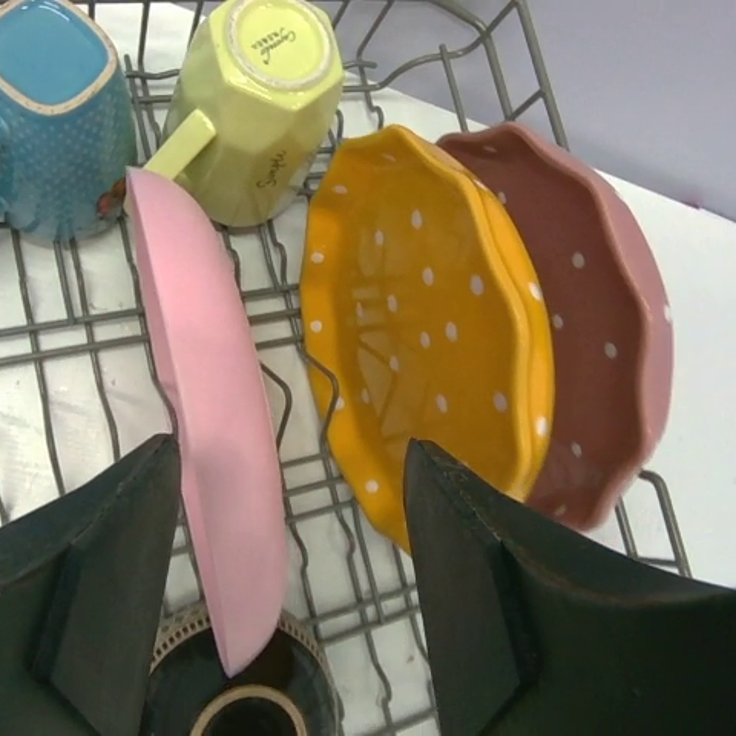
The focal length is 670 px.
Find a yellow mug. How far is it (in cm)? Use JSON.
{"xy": [261, 83], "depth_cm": 28.3}
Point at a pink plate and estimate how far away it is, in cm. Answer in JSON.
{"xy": [201, 341], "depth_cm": 18.5}
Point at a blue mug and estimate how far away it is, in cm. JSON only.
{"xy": [43, 138], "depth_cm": 27.5}
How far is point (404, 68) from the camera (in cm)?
42.0
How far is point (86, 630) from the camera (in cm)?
8.3
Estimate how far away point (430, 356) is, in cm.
29.3
